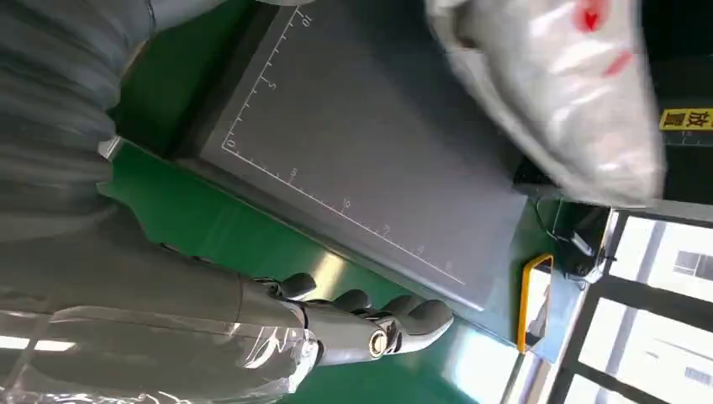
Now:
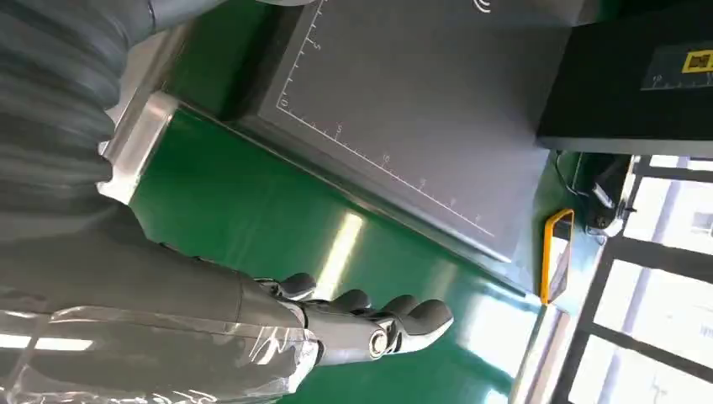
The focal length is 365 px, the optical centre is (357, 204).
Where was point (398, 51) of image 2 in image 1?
[365, 93]
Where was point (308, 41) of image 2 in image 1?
[262, 80]
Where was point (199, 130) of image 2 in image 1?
[142, 165]
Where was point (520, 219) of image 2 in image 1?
[494, 266]
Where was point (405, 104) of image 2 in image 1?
[370, 147]
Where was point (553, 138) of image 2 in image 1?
[532, 185]
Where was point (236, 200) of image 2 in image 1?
[181, 241]
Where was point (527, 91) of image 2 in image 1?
[504, 136]
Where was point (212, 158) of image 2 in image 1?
[155, 196]
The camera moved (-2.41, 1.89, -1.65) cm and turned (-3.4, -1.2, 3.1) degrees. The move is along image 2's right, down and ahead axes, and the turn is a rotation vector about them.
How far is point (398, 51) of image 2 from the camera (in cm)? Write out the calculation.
Match in image 1: (365, 93)
Lens distortion: small
With the camera's turn undone = (365, 93) rotated by (3.4, 1.2, -3.1) degrees = (366, 68)
Shift in x = 366 - 398 = -32 px
Pixels from centre = 366 - 357 = 9 px
Depth = (focal length × move right - pixels from centre × move ahead) / shift = (365 × (-2.41) - 9 × (-1.65)) / (-32) = (-879.65 - (-14.85)) / (-32) = -864.8 / (-32) = 27.0 cm
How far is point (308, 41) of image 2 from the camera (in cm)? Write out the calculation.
Match in image 1: (262, 80)
Lens distortion: small
With the camera's turn undone = (262, 80) rotated by (3.4, 1.2, -3.1) degrees = (261, 61)
Shift in x = 261 - 308 = -47 px
Pixels from centre = 261 - 357 = -96 px
Depth = (focal length × move right - pixels from centre × move ahead) / shift = (365 × (-2.41) - (-96) × (-1.65)) / (-47) = (-879.65 - 158.4) / (-47) = -1038.05 / (-47) = 22.1 cm
